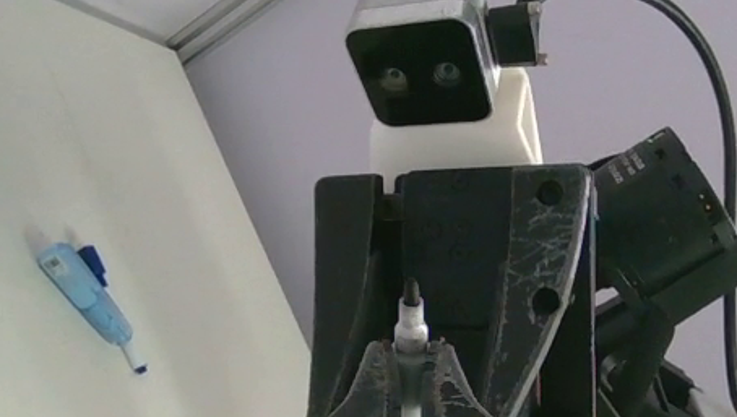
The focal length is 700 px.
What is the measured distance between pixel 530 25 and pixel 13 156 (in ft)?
1.49

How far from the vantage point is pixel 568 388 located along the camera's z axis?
0.20 metres

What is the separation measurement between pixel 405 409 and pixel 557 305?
0.278 feet

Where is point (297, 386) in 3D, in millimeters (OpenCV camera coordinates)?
(-71, 184, 709)

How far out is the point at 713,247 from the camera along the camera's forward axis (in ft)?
0.87

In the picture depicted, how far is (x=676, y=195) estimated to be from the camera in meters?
0.26

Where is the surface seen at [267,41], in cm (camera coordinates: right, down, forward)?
(-12.0, -20.0, 88.0)

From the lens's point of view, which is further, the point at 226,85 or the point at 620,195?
the point at 226,85

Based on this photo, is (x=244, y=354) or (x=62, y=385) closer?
(x=62, y=385)

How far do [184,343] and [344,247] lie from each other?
0.42 m

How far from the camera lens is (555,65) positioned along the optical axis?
75.2 cm

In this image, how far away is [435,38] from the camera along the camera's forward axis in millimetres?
213

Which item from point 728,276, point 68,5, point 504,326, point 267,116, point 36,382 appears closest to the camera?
point 504,326

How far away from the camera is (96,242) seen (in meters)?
0.57

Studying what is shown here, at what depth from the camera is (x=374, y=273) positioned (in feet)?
0.68

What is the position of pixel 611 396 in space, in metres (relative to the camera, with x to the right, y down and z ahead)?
(0.101, 0.078, 0.275)

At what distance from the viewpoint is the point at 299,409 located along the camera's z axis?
69.2 cm

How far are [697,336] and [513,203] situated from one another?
58.2 centimetres

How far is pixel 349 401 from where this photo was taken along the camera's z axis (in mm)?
108

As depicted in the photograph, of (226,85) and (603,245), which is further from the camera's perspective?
(226,85)

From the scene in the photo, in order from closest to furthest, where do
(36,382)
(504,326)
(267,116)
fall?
(504,326)
(36,382)
(267,116)

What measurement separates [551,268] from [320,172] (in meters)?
0.67

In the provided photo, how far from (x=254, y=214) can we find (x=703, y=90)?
52.6 cm
